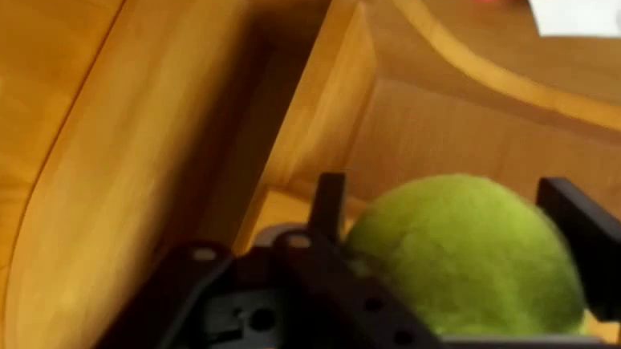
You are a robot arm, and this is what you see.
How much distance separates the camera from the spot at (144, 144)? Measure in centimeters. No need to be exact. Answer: 40 centimeters
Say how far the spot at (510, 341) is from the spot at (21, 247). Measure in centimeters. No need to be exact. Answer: 31 centimeters
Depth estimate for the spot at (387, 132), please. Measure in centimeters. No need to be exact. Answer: 49 centimeters
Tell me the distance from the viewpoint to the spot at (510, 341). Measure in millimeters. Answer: 96 millimeters
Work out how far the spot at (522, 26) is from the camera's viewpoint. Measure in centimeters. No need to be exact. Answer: 35 centimeters
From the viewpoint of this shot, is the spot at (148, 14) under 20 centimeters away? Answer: no
